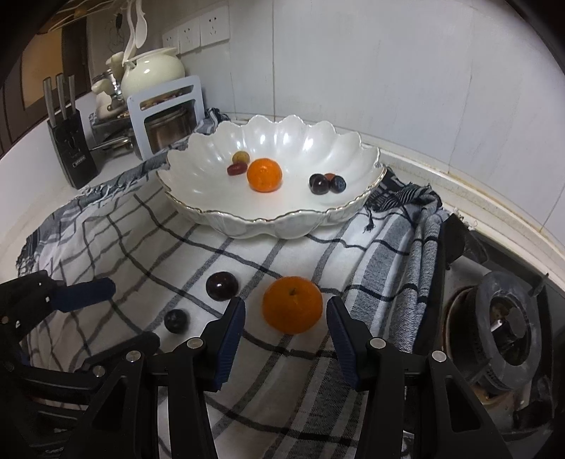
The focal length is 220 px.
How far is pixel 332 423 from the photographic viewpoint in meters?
0.11

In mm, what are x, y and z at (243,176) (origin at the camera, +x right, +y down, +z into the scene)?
(-64, -99, 310)

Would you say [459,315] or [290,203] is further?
[290,203]

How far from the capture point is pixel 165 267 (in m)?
0.21

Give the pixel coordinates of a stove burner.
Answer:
(502, 329)

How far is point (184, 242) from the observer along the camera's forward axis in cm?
23.2

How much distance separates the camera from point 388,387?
0.169 feet

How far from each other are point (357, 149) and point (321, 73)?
0.15 m

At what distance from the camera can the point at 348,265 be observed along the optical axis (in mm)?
210

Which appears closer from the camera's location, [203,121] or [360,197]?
[360,197]

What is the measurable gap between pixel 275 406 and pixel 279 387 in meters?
0.01

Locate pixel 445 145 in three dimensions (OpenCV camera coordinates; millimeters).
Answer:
(251, -154, 250)

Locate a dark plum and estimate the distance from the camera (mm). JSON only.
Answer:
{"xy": [221, 286], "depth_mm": 172}

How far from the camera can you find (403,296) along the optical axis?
0.477ft

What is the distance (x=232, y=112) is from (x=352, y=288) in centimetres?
45.0

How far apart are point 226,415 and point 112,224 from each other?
0.31 m

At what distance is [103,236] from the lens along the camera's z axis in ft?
0.79

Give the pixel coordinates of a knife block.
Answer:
(71, 152)

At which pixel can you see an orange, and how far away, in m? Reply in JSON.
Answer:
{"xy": [292, 304], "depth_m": 0.147}

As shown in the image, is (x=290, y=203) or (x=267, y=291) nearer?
(x=267, y=291)

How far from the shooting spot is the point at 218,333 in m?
0.09
